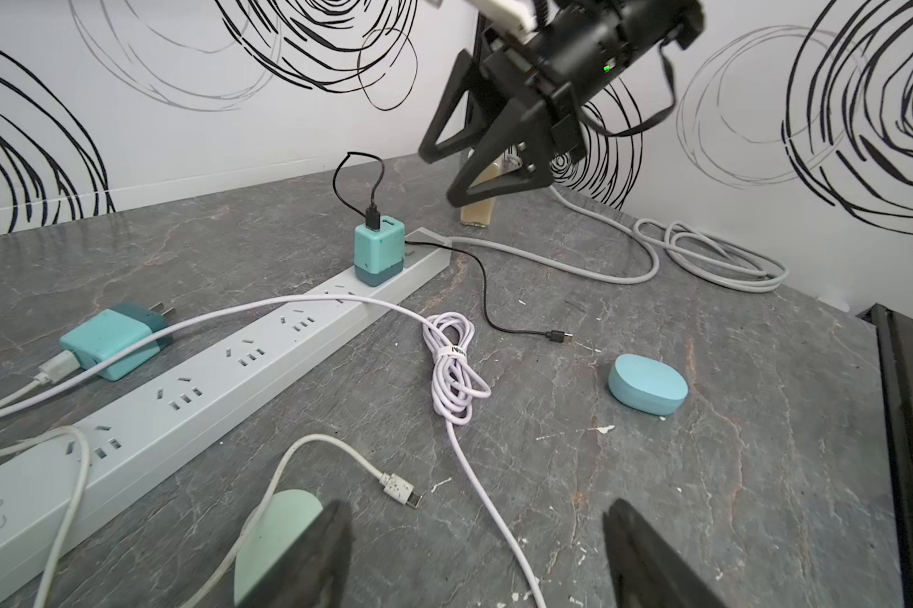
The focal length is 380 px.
Which way should the teal charging adapter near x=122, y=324 slide to reach the farther side edge of the photo, right or left?
=> Right.
To push the teal charging adapter toward the teal charger plug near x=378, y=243, which side of the teal charging adapter does my hand go on, left or right, from the camera's view?
=> Left.
In a mirrored copy of this image, which would be further right, the teal charger plug or the white power strip?
=> The white power strip.
On which side should I place a label so it sits over the white power strip, left or right?
=> Left.
Which of the white power strip or the teal charger plug could the wrist camera touch with a shorter straight move?
=> The white power strip.
Suppose someone stood far beyond both objects, looking straight back toward the camera. Which would be nearer to them, the teal charger plug or the white power strip?
=> The teal charger plug.
